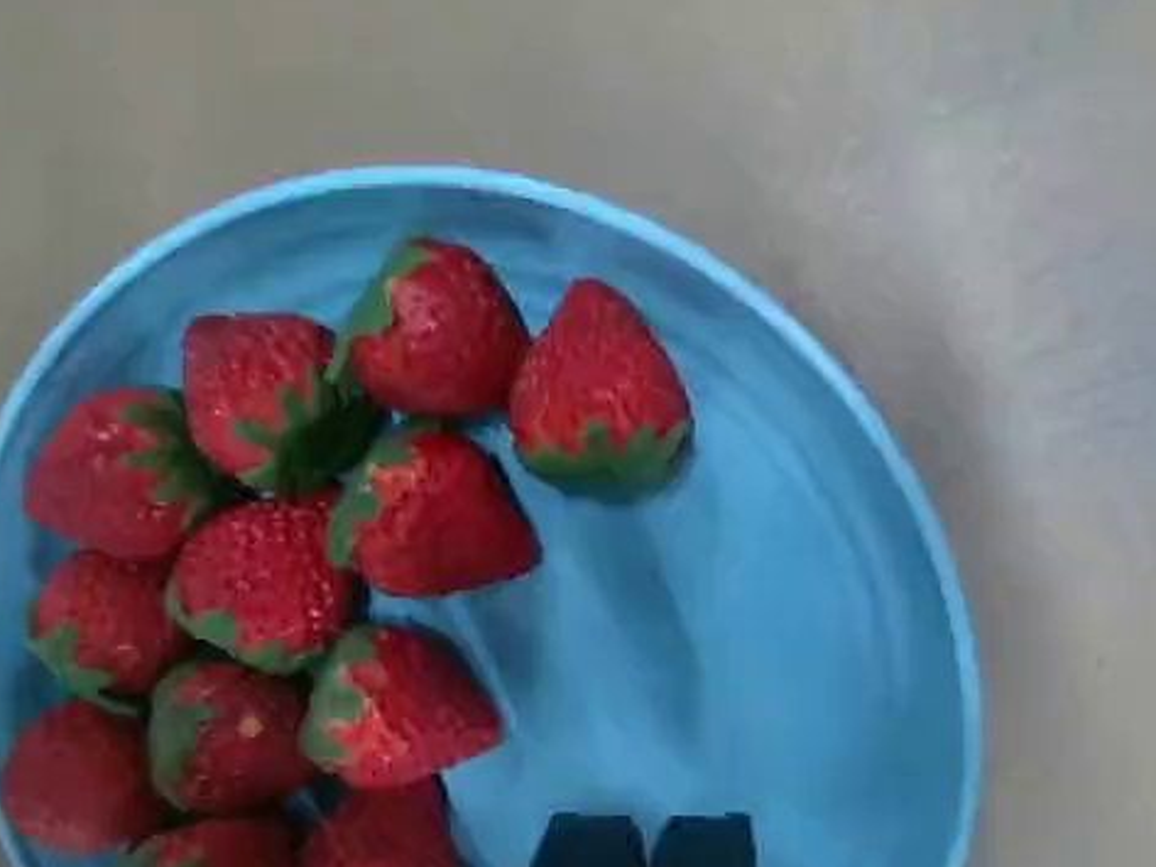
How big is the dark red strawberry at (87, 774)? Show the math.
Real size ~ 2.9 cm
Edge pixels: (0, 799), (144, 759)
Size in pixels = sqrt((144 - 0)**2 + (799 - 759)**2) = 149 px
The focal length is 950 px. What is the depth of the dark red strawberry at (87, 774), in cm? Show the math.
Depth = focal length * real size / size in pixels = 950 * 2.9 / 149 = 18.5 cm
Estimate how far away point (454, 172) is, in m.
0.15
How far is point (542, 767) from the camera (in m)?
0.20
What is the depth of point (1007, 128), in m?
0.17
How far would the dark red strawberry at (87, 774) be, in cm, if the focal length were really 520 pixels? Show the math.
Depth = focal length * real size / size in pixels = 520 * 2.9 / 149 = 10.1 cm
